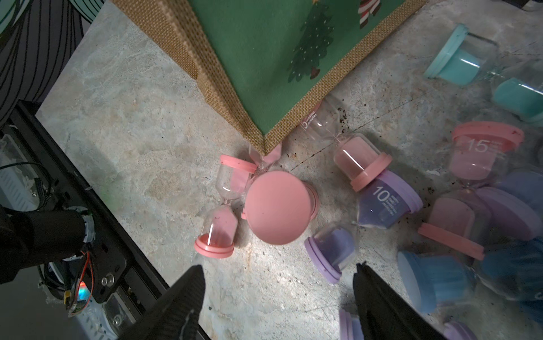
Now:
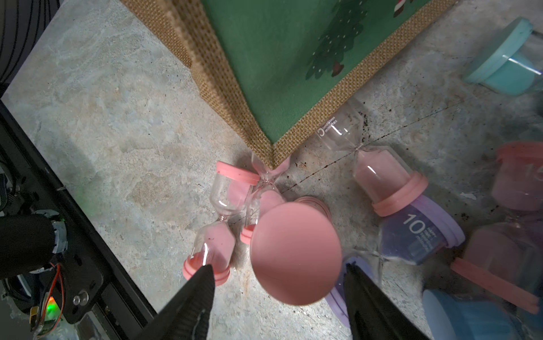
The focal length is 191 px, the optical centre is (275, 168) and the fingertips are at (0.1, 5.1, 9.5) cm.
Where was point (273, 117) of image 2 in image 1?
[263, 113]
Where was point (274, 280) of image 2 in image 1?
[263, 230]
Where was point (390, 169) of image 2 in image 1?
[362, 151]
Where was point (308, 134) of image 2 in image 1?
[293, 126]
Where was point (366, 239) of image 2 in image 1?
[349, 214]
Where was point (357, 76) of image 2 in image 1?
[331, 78]
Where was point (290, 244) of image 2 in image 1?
[274, 200]
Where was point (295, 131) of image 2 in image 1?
[282, 124]
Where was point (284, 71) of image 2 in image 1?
[269, 76]
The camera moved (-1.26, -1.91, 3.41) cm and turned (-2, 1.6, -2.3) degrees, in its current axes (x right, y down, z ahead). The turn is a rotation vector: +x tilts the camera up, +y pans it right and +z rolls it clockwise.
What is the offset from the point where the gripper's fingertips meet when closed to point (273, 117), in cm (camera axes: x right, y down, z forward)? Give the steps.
Match in image 1: (263, 113)
Lens distortion: small
Without the rotation = (263, 113) rotated by (2, -1.6, 2.3) degrees = (260, 105)
Shift in x = 260 - 273 = -13 px
Pixels from centre = 260 - 275 = -15 px
Depth = (focal length · move right - pixels from centre · move ahead) / shift = (191 · (-1.26) - (-15) · 3.41) / (-13) = (-240.66 - (-51.15)) / (-13) = -189.51 / (-13) = 14.6 cm
Right of the camera ≈ -0.2 cm
Down from the camera ≈ -3.6 cm
Offset = (right, down, depth) - fingertips = (-0.2, -3.6, 14.6) - (0.1, 5.1, 9.5) = (-0.3, -8.7, 5.1) cm
Between the fingers? no
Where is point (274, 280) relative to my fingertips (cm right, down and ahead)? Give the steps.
Match in image 1: (263, 230)
Lens distortion: small
Without the rotation = (263, 230) rotated by (2, -1.6, 2.3) degrees = (255, 222)
Shift in y = 222 - 280 = -58 px
Pixels from centre = 222 - 168 = 54 px
Depth = (focal length · move down - pixels from centre · move ahead) / shift = (191 · (-1.91) - 54 · 3.41) / (-58) = (-364.81 - 184.14) / (-58) = -548.95 / (-58) = 9.5 cm
Right of the camera ≈ -0.1 cm
Down from the camera ≈ 5.2 cm
Offset = (right, down, depth) - fingertips = (-0.1, 5.2, 9.5) - (0.1, 5.1, 9.5) = (-0.2, 0.1, 0.0) cm
Between the fingers? yes
